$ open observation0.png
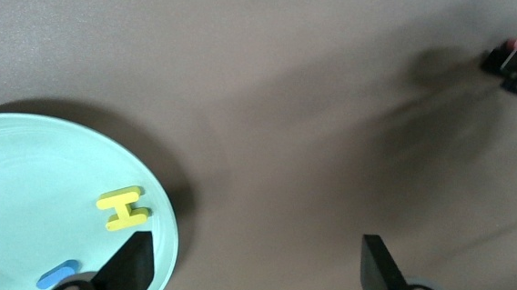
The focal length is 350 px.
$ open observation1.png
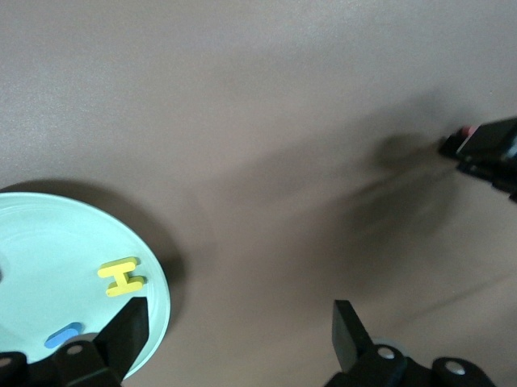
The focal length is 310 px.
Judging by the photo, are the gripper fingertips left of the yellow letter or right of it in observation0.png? right
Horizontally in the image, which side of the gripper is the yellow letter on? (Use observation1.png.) left
